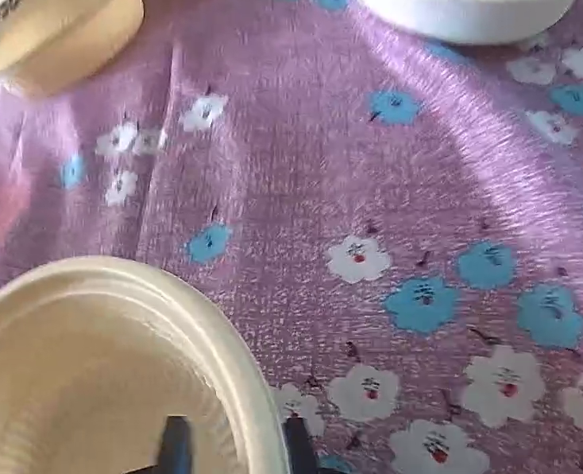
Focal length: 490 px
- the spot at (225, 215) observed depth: 0.20 metres
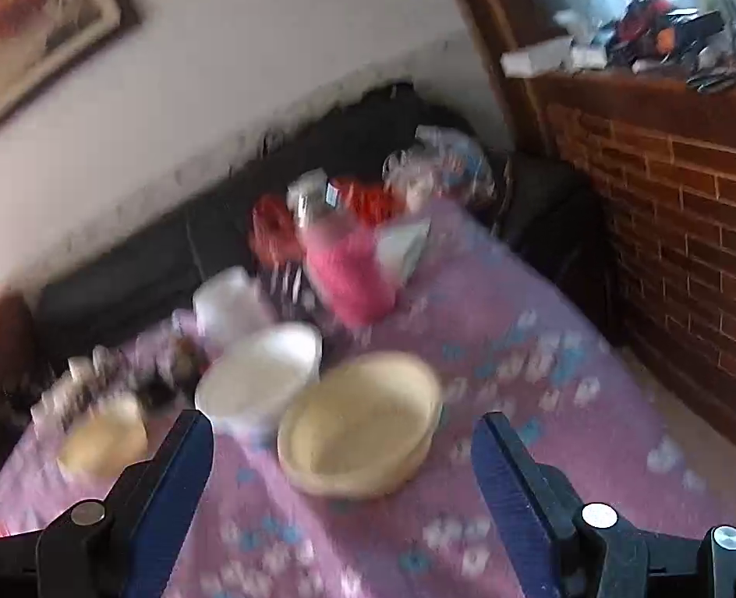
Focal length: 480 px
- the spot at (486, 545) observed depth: 0.29 metres
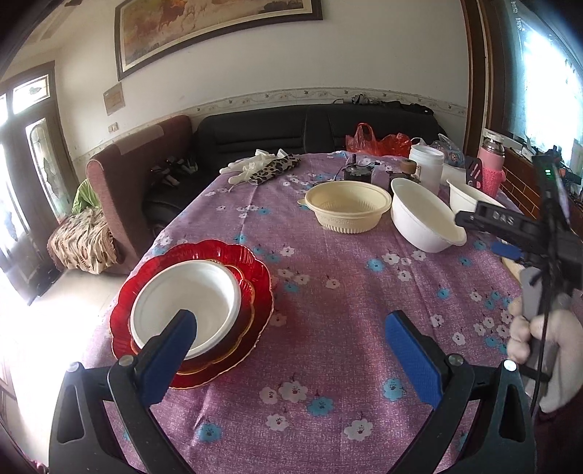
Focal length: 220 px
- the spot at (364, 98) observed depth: 1.31 metres
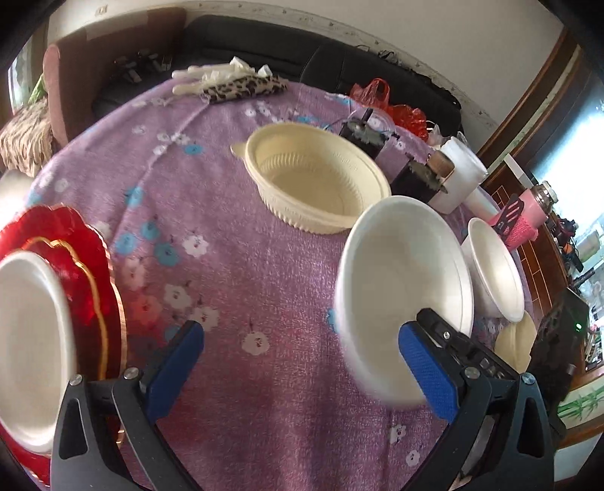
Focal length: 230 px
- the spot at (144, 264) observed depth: 0.15 metres
